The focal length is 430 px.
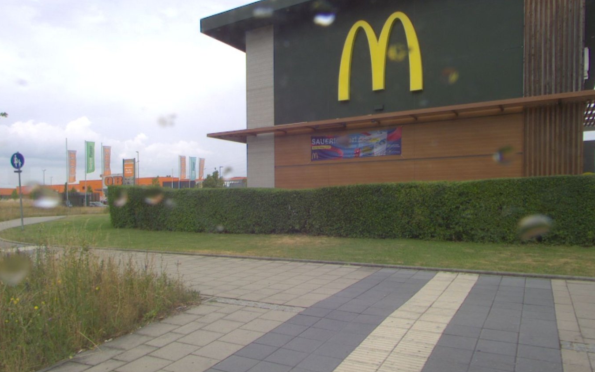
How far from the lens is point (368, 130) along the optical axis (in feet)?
58.5

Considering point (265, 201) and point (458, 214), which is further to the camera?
point (265, 201)

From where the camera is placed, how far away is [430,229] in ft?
34.7

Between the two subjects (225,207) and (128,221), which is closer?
(225,207)

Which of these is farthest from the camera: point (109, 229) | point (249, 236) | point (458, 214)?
point (109, 229)

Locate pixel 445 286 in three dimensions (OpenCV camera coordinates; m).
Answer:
(2.01, 1.33, 5.98)

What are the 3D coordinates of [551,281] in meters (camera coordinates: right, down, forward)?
(3.50, 1.27, 6.14)

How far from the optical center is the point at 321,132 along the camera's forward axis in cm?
1881

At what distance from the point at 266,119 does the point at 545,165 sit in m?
11.3

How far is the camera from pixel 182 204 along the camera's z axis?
1481 cm

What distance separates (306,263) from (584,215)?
230 inches

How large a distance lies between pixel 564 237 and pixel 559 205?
25.5 inches

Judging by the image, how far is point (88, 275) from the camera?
4018 mm

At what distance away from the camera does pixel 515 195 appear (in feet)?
31.8

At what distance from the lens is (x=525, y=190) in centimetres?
960

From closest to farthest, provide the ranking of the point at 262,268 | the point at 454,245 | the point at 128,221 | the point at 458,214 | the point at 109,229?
the point at 262,268, the point at 454,245, the point at 458,214, the point at 109,229, the point at 128,221

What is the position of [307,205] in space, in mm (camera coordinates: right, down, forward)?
(263, 539, 12290)

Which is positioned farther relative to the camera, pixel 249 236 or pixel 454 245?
pixel 249 236

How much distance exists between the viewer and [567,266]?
23.2 ft

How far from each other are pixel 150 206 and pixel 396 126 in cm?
991

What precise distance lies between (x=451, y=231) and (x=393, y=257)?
2.85 m

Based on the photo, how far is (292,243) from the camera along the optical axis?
10.8 metres

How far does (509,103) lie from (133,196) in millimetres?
13537
